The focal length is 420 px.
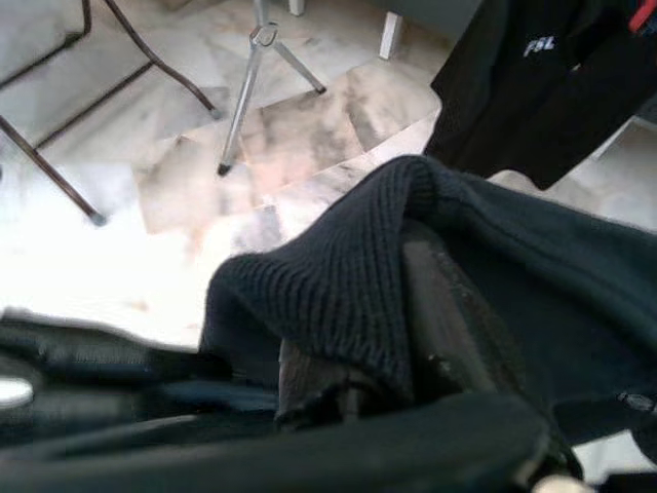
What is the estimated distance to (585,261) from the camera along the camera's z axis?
0.330 ft

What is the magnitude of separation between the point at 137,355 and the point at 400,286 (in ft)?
0.285

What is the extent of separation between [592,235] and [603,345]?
2.9cm

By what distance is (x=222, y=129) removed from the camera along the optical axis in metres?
1.180

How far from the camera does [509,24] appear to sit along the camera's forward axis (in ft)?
1.771

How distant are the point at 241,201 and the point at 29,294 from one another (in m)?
0.531

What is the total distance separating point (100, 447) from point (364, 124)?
1.197m

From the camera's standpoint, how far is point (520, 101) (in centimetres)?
64.4

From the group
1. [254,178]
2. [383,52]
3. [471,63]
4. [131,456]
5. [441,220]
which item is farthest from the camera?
[383,52]

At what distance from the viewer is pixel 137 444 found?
0.331 feet

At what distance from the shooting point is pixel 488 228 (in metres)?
0.093

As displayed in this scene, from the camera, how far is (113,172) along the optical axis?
1.102 m

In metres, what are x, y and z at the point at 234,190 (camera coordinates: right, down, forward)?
(-0.247, -0.131, 1.082)

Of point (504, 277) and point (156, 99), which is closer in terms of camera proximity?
point (504, 277)

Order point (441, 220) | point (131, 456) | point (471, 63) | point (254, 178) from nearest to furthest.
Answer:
point (131, 456) < point (441, 220) < point (471, 63) < point (254, 178)

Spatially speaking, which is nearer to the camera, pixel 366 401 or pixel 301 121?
pixel 366 401

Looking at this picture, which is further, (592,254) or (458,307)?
(592,254)

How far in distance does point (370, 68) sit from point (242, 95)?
0.521 metres

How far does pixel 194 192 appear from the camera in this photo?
3.534ft

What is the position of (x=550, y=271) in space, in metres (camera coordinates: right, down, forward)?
(0.053, 0.007, 0.098)

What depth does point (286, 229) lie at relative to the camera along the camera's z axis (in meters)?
1.032

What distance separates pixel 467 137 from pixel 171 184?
0.760 metres

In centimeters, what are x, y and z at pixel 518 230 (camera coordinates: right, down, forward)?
(4.4, -0.2, 9.7)
